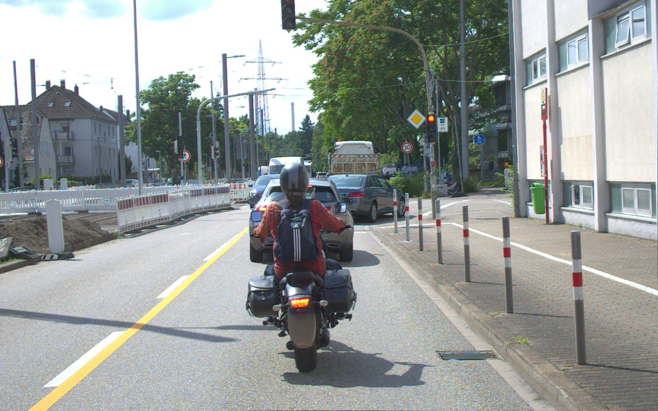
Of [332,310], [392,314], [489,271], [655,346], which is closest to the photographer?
[332,310]

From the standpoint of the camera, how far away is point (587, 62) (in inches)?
1006

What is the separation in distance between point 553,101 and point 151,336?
18147mm

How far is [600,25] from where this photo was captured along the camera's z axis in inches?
961

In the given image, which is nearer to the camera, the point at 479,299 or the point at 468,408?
the point at 468,408

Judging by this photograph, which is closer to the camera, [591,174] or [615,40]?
[615,40]

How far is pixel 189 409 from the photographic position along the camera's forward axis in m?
7.86

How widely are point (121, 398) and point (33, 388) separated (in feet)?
3.15

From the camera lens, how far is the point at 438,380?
29.3ft

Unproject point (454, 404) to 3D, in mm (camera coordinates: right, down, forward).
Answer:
(874, 1377, 8019)

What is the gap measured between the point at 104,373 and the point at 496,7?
63.4m

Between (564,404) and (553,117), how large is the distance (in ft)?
73.9

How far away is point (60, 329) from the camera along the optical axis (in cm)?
1226

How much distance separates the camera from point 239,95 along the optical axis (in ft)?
194

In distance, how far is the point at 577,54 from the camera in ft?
86.8

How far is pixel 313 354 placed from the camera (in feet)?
28.2

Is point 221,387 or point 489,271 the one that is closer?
point 221,387

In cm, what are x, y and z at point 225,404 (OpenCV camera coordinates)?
(-70, 140, 813)

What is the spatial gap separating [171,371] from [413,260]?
11.2 metres

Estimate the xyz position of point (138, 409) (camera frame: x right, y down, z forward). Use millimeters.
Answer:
(-1257, 1383, 7834)

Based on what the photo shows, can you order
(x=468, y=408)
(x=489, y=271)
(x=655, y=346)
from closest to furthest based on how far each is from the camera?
(x=468, y=408), (x=655, y=346), (x=489, y=271)

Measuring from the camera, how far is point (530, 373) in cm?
893

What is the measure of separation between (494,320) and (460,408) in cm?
379
